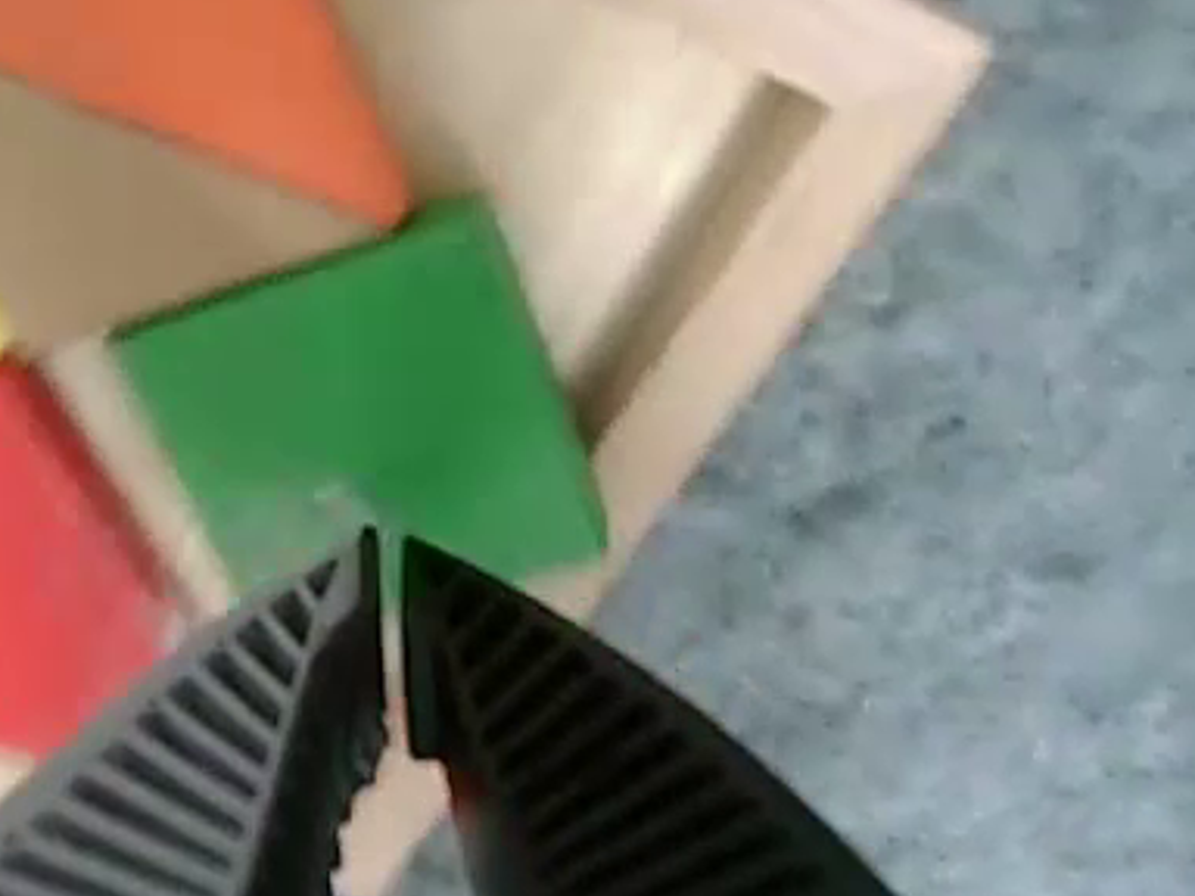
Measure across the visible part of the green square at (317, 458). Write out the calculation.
Real size ≈ 3.6 cm
Endpoints: (190, 508), (553, 367)
Apparent size = √((553 − 190)² + (508 − 367)²) = 389 px
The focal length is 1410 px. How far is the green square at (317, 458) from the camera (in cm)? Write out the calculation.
Depth = focal length × real size / apparent size = 1410 × 3.6 / 389 = 13.0 cm
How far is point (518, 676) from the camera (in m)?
0.11
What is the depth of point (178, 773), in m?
0.09
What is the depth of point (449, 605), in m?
0.12
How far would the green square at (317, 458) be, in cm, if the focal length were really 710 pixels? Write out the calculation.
Depth = focal length × real size / apparent size = 710 × 3.6 / 389 = 6.6 cm
